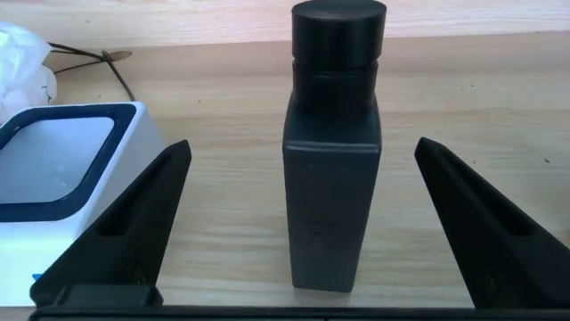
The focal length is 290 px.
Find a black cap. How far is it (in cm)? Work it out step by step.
Pixel: (337, 37)
Edge pixels: (292, 35), (382, 35)
Span in the image = 382 - 292 = 90 px
Real span ≈ 2.7 cm
Depth = focal length * real span / span in the image = 290 * 2.7 / 90 = 8.7 cm
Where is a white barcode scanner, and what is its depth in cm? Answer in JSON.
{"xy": [61, 174], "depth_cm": 16.2}
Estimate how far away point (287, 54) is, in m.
0.434
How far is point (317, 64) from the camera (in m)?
0.089
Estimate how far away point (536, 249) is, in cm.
7.0
